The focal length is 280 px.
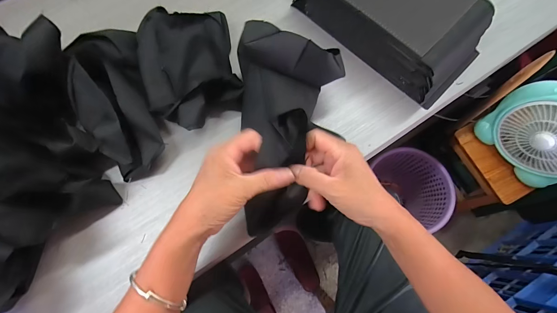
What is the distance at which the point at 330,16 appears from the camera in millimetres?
453

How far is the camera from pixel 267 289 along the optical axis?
1016 mm

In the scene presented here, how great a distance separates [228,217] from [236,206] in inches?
0.53

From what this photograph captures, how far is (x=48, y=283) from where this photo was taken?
363 mm

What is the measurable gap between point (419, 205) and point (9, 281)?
1120 mm

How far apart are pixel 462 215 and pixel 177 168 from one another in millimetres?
1114

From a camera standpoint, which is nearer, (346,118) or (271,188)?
(271,188)

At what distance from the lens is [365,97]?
1.497 ft

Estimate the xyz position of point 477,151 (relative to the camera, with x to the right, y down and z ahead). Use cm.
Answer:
(53.1, -1.4, 73.4)

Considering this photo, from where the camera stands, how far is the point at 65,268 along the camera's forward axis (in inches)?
14.59

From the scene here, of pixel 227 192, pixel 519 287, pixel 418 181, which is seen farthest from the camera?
pixel 418 181

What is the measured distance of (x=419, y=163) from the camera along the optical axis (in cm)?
92.6

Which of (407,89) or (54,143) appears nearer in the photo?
(54,143)

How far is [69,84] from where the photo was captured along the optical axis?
0.377 metres

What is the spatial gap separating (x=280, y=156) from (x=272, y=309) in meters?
0.867

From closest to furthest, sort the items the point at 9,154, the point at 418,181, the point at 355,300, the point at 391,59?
the point at 9,154 < the point at 391,59 < the point at 355,300 < the point at 418,181

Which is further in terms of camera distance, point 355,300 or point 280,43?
point 355,300

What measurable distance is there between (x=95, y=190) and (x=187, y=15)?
28.5cm

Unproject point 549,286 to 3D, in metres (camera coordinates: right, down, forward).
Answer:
(0.622, 0.298, 0.632)

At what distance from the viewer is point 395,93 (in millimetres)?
458

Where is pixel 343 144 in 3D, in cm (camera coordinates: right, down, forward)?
(7.3, -1.4, 30.9)

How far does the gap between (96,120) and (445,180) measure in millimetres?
911

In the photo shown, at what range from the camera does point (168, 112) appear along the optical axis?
39.1cm
